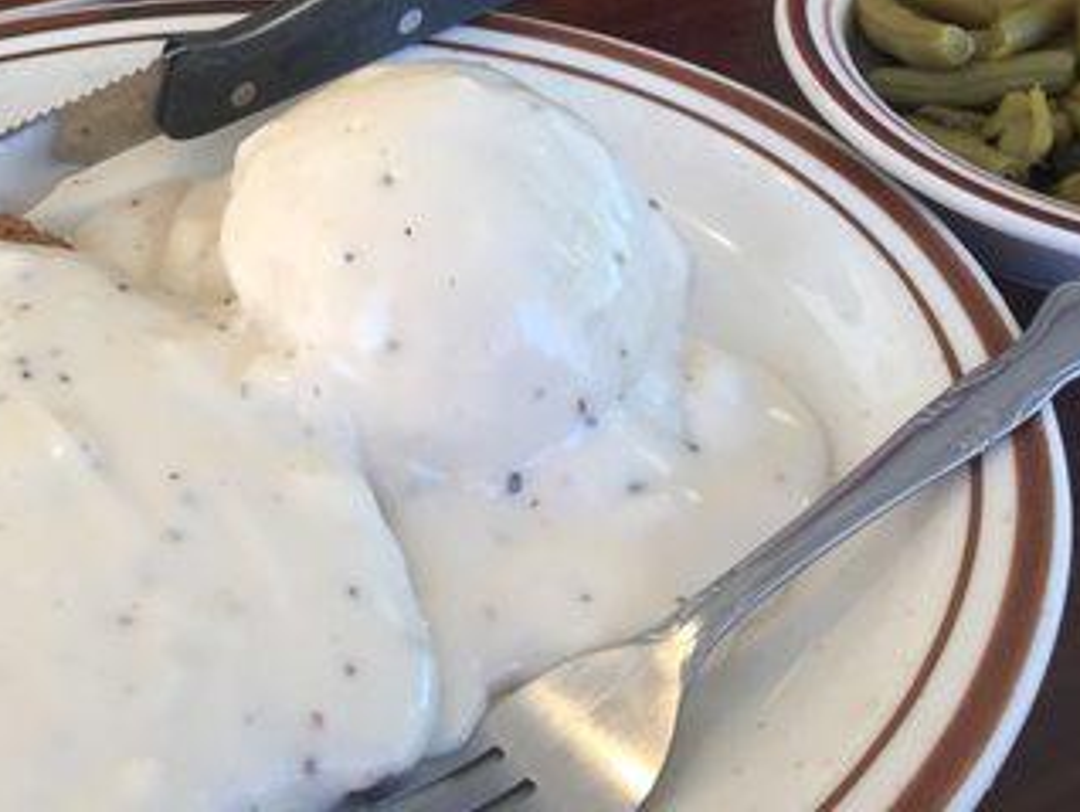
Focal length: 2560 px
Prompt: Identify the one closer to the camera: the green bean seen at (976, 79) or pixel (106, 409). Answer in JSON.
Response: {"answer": "pixel (106, 409)"}

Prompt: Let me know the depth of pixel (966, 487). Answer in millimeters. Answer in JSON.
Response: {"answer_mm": 473}

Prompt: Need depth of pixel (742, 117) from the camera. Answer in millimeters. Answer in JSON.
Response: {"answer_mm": 550}

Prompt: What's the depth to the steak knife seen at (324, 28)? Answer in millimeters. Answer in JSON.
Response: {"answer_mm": 542}

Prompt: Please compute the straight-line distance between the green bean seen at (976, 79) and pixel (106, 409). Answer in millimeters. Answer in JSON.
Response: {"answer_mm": 208}

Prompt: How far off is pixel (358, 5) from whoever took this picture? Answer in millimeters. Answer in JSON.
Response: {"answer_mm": 543}

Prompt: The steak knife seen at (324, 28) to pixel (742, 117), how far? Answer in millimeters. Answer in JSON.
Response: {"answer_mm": 92}

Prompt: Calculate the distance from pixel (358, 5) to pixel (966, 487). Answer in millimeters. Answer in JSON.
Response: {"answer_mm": 160}

